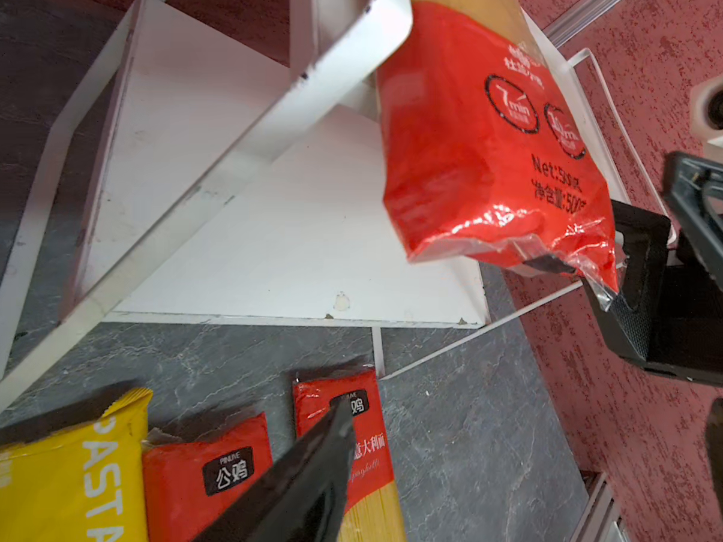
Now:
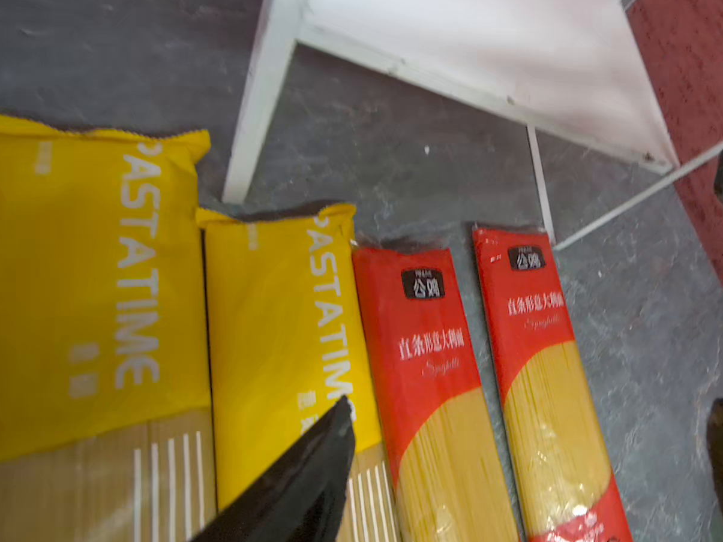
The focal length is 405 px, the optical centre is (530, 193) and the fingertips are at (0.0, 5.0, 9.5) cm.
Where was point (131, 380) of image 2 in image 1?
out of view
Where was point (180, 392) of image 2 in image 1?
out of view
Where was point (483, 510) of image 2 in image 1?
out of view
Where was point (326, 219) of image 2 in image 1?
[111, 420]
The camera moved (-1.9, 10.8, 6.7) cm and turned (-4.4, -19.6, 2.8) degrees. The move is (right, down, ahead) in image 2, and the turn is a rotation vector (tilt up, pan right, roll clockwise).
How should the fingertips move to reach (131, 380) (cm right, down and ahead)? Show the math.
In image 1: out of view, so can't triangulate
Depth: about 18.7 cm
Right of the camera: about -18.5 cm
Down from the camera: about 8.1 cm
From the fingertips = (right, down, depth) - fingertips = (-18.5, 8.1, 18.7) - (0.0, 5.0, 9.5) = (-18.5, 3.1, 9.2) cm
Between the fingers? no
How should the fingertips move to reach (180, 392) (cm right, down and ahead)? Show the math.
In image 1: out of view, so can't triangulate
Depth: about 19.9 cm
Right of the camera: about -17.3 cm
Down from the camera: about 9.2 cm
From the fingertips = (right, down, depth) - fingertips = (-17.3, 9.2, 19.9) - (0.0, 5.0, 9.5) = (-17.3, 4.2, 10.4) cm
Between the fingers? no
